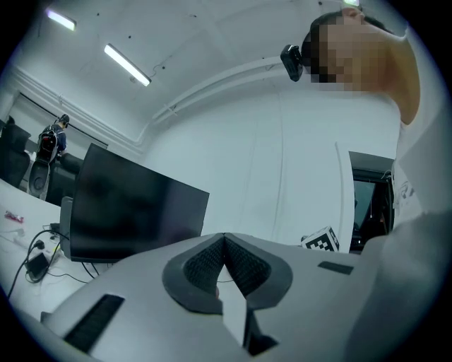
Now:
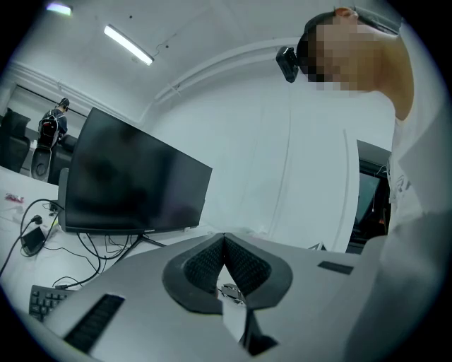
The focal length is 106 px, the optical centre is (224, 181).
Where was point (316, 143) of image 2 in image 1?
[307, 158]
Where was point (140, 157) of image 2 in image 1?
[139, 185]
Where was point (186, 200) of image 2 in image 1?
[184, 223]
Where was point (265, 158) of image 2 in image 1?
[259, 176]
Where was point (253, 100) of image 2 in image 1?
[246, 120]
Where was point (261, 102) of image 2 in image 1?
[253, 122]
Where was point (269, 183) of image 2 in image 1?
[265, 201]
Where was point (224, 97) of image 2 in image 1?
[219, 118]
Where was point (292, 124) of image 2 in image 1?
[284, 141]
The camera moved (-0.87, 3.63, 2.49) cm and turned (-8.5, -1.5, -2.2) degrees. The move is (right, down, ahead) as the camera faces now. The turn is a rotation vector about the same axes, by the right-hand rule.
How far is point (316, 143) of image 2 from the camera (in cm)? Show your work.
Match in image 1: (307, 158)
Lens distortion: too large to triangulate
Depth by eye ~ 68.6 cm
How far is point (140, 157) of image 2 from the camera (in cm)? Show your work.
Match in image 1: (139, 185)
Lens distortion: too large to triangulate
Depth by eye ~ 30.1 cm
